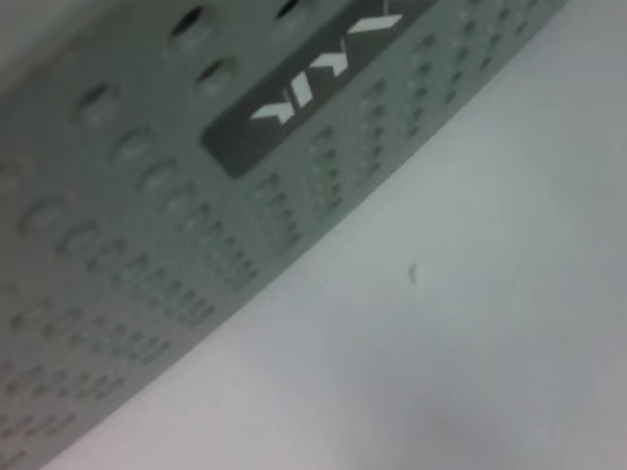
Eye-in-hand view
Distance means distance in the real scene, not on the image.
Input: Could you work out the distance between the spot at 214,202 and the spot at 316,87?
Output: 2.0 cm
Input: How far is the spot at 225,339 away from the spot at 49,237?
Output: 11.3 cm
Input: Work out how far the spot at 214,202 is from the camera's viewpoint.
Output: 11.4 cm
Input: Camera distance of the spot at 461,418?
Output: 19.3 cm
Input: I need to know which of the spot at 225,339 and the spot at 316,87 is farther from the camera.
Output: the spot at 225,339
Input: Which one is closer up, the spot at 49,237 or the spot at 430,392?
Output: the spot at 49,237
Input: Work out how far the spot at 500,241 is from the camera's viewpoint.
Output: 19.9 cm
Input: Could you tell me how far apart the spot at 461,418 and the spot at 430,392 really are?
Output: 0.9 cm
